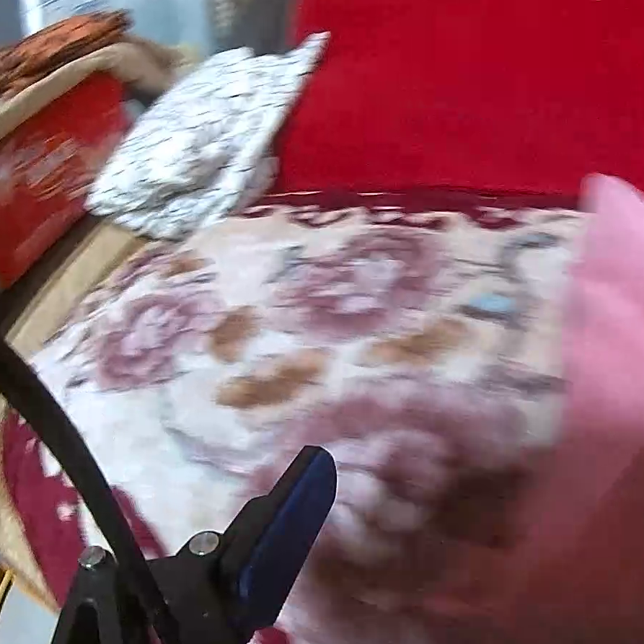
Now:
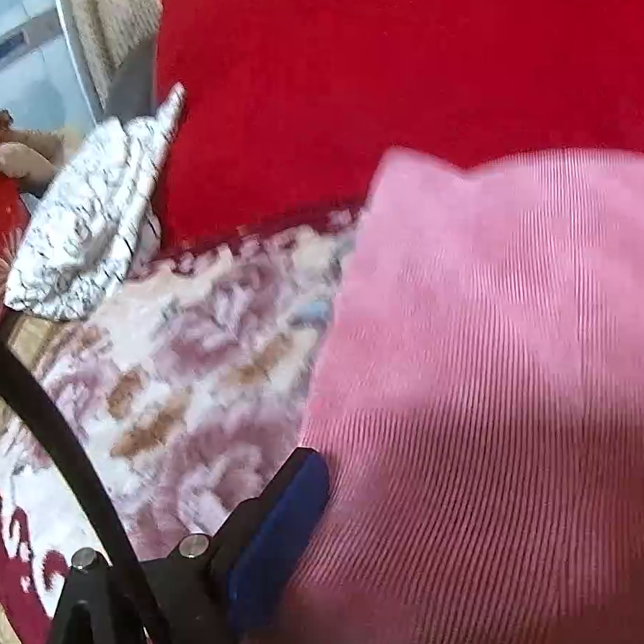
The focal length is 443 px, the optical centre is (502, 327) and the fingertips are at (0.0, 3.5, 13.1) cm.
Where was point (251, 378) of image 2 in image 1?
[413, 357]
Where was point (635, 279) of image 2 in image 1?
out of view
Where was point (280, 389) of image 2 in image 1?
[458, 377]
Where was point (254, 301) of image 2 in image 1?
[406, 275]
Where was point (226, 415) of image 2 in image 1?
[380, 390]
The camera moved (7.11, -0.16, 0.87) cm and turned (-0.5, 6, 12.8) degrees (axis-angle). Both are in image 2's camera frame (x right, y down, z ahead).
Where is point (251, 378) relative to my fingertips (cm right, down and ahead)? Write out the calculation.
Same point in image 1: (413, 357)
Lens distortion: too large to triangulate
Depth by eye: about 21.0 cm
Right of the camera: about -13.5 cm
Down from the camera: about 2.8 cm
Offset = (right, down, depth) - fingertips = (-13.5, 2.8, 21.0) - (0.0, 3.5, 13.1) = (-13.5, -0.7, 7.9) cm
Between the fingers? no
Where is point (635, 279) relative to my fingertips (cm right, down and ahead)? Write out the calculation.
Same point in image 1: out of view, so can't triangulate
Depth by eye: about 16.7 cm
Right of the camera: about 5.2 cm
Down from the camera: about -1.9 cm
Offset = (right, down, depth) - fingertips = (5.2, -1.9, 16.7) - (0.0, 3.5, 13.1) = (5.2, -5.4, 3.6) cm
Between the fingers? no
